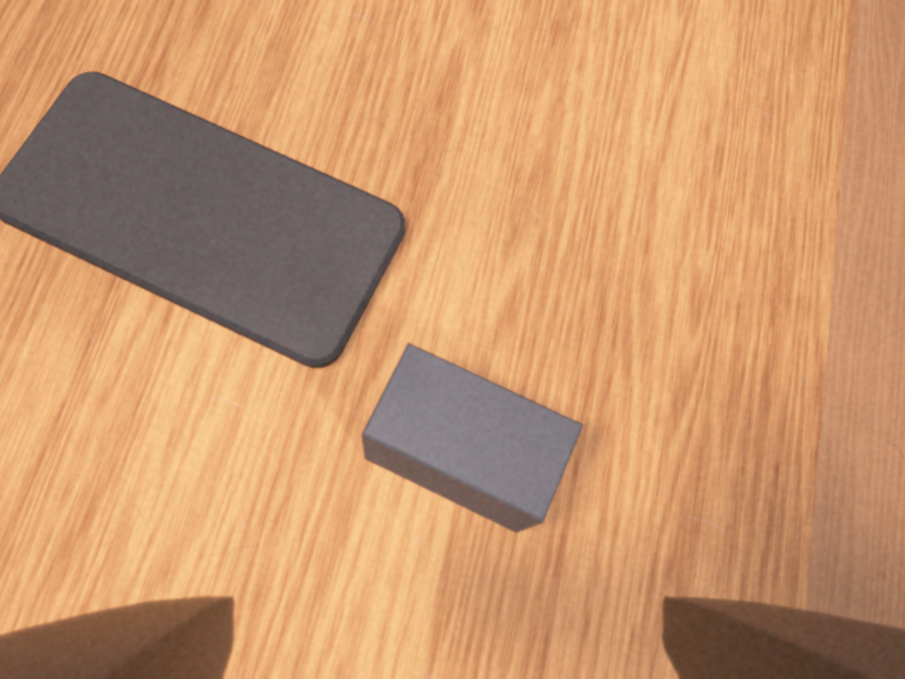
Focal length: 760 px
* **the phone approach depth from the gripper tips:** 0.160 m.
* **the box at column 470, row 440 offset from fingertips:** Right: 0.012 m, up: 0.022 m and forward: 0.093 m.
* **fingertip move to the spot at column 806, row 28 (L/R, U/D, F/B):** Right: 0.179 m, up: 0.198 m and forward: 0.205 m.
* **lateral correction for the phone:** Left.
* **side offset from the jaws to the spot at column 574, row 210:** Right: 0.064 m.
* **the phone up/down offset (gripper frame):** Up: 0.102 m.
